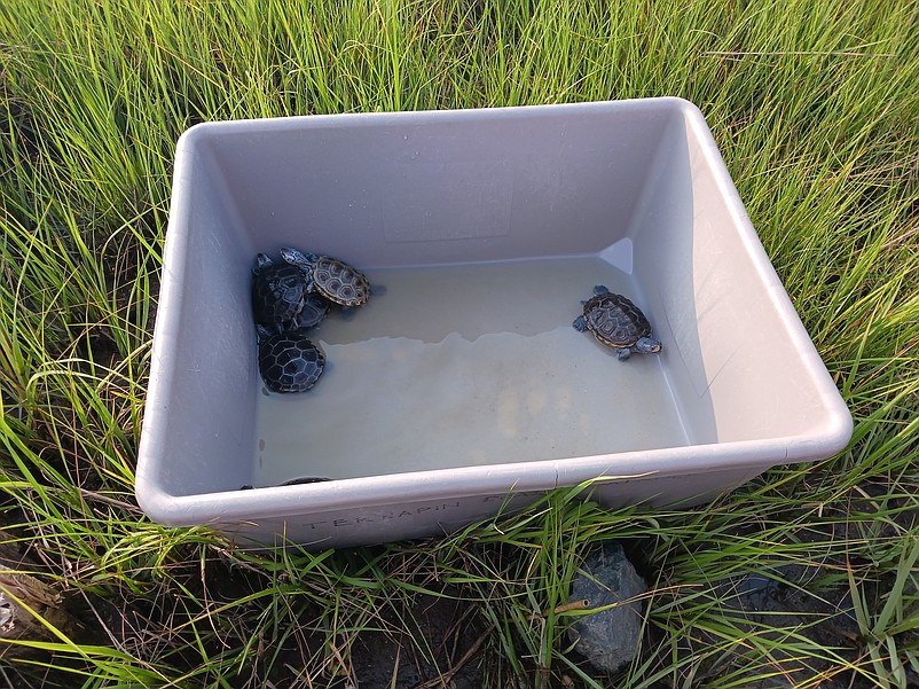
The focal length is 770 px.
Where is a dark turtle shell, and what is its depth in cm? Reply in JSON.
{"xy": [277, 291], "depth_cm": 94.4}
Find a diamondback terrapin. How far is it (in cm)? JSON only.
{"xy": [330, 278], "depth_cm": 97.2}
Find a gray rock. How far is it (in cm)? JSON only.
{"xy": [613, 621], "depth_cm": 76.6}
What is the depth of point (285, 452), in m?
0.914
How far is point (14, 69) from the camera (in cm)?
108.9
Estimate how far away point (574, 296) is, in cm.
105.8
